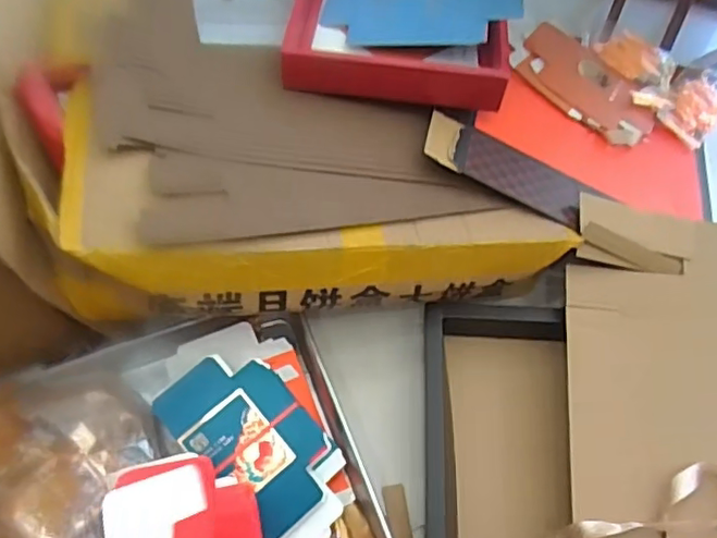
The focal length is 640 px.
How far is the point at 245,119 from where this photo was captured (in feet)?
2.588

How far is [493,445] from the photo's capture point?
2.499 ft

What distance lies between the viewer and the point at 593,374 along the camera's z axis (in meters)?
0.742

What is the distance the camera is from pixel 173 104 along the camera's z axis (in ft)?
2.540

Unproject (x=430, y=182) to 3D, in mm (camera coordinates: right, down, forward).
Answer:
(84, -102, 764)

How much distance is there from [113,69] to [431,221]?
427 mm

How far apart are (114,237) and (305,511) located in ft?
1.178

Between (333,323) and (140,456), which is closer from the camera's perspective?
(140,456)

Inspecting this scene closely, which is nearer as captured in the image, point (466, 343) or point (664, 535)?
point (664, 535)

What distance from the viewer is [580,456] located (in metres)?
0.703

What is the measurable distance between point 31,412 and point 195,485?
329 mm

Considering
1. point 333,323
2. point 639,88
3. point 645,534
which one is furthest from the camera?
point 639,88

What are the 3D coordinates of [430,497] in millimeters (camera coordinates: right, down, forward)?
(78, 248, 700)

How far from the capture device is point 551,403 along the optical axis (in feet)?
2.511

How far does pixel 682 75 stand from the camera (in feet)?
3.434

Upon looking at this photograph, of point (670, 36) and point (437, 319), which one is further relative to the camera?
point (670, 36)

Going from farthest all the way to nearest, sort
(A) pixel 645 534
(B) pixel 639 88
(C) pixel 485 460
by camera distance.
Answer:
(B) pixel 639 88, (C) pixel 485 460, (A) pixel 645 534

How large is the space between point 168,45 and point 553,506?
2.360 feet

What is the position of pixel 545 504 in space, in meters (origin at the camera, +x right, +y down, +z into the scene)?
(0.205, 0.258, 0.711)

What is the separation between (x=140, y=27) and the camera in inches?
31.93

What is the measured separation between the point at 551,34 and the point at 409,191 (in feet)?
1.491

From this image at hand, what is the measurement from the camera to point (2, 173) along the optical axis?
666mm

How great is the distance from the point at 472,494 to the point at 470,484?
0.040 ft
